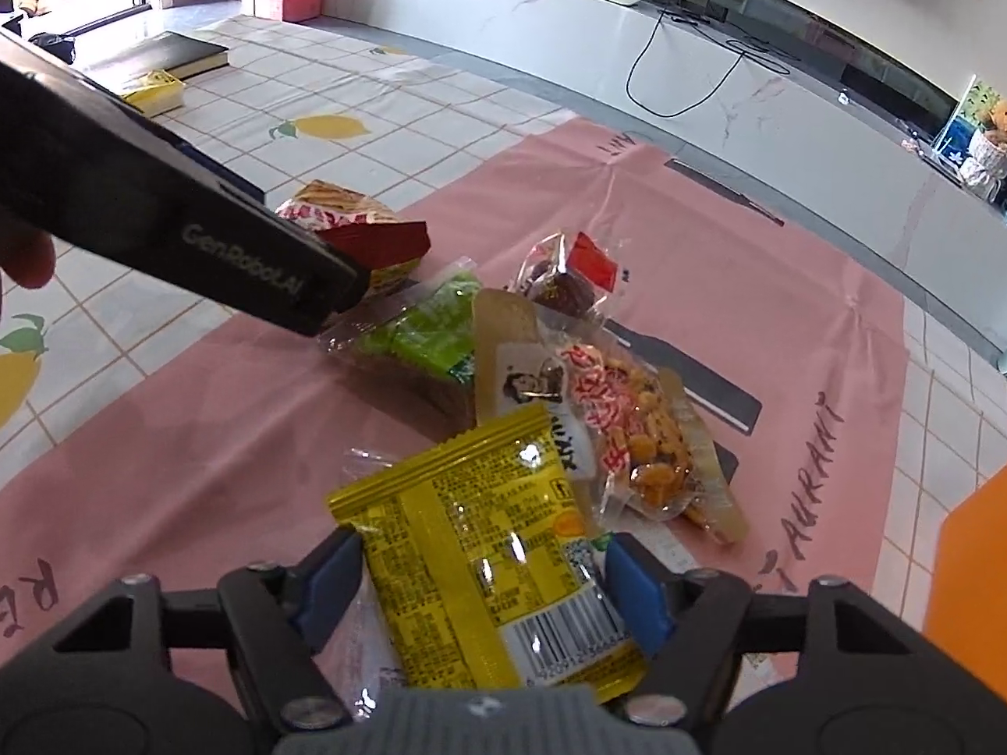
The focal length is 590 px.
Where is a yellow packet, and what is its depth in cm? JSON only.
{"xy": [479, 554], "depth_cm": 13.0}
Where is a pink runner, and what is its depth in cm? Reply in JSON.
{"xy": [210, 469], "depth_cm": 19.0}
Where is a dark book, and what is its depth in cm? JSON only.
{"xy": [175, 54], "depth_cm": 40.0}
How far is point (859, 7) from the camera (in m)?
1.078
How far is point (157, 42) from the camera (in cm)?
42.3
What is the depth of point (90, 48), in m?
1.546
